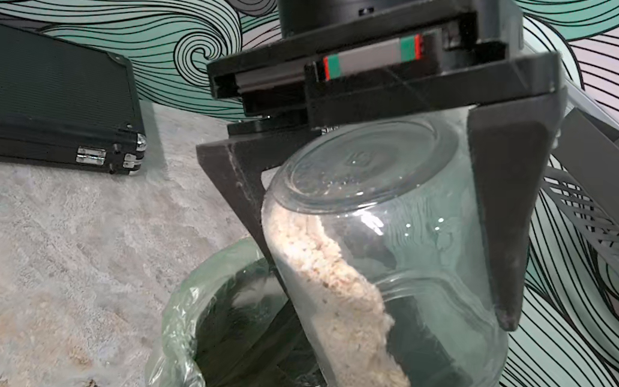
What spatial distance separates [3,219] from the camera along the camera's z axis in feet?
1.448

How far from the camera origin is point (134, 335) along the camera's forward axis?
1.405 feet

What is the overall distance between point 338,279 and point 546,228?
1.532ft

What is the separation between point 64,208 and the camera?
1.604 ft

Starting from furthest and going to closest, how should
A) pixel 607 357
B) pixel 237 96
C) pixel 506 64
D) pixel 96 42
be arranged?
pixel 96 42, pixel 607 357, pixel 237 96, pixel 506 64

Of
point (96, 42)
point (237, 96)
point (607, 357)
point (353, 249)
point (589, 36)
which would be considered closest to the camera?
point (353, 249)

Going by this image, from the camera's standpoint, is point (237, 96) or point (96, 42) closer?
point (237, 96)

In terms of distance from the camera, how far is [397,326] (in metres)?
0.130

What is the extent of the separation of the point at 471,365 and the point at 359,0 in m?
0.120

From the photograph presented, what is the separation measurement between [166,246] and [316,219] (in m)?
0.445

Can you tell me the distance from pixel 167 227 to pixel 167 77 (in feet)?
0.985

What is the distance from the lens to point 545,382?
47.5cm

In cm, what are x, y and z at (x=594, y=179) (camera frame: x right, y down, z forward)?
(22.5, -1.0, 32.2)

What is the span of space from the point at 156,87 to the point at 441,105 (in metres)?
0.709

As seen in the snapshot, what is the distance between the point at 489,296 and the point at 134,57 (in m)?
0.698

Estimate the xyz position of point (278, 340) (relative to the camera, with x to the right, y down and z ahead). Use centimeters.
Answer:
(-2.5, 11.3, 32.8)

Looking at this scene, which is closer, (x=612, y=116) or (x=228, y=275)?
(x=228, y=275)

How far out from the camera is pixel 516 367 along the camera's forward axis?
50.2 cm

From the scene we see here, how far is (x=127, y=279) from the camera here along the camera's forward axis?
1.531 ft

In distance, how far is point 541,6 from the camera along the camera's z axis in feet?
1.751

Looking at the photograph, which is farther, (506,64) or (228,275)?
(228,275)

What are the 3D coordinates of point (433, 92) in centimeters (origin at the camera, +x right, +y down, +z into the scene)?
(3.4, -2.6, 11.2)

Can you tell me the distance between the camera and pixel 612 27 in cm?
46.5
